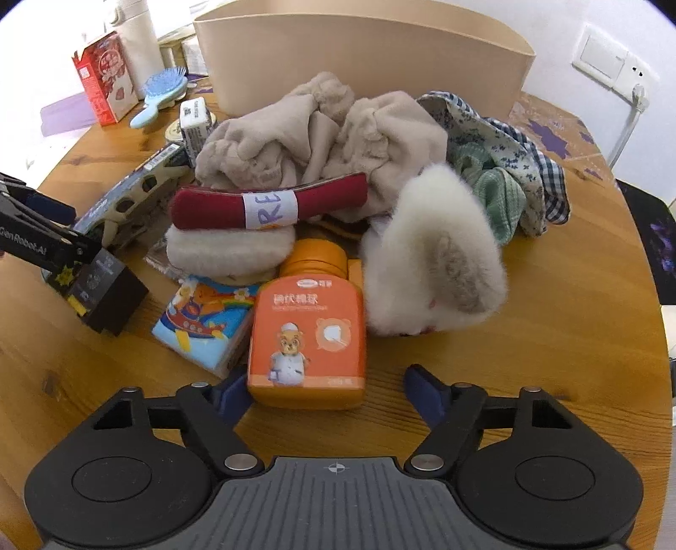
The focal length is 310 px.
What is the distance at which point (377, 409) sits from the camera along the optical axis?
0.510 ft

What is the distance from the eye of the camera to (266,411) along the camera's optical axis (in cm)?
15.4

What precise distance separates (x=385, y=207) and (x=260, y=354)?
0.104m

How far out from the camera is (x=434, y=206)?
110 millimetres

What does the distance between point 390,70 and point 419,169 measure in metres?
0.096

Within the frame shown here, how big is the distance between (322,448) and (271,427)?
28mm

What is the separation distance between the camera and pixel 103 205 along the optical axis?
184 mm

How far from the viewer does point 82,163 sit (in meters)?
0.264

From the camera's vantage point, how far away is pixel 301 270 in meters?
0.156

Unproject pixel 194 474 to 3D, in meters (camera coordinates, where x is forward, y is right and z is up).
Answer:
(0.050, -0.028, -0.035)

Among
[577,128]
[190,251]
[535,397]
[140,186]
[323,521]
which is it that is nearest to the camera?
[323,521]

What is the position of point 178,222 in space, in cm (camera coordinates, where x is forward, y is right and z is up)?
(14.1, -8.0, 3.8)

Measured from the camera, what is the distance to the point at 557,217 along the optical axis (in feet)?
0.578

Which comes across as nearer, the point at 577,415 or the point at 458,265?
the point at 458,265

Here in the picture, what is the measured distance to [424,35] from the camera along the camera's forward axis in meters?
0.148

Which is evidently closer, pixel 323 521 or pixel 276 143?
pixel 323 521

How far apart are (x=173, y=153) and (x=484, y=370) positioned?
0.878 ft

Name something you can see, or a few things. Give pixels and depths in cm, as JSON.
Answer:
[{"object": "cartoon bear label", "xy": [307, 335], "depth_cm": 13.6}, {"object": "tall beige plastic bin", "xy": [363, 54], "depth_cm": 17.2}]
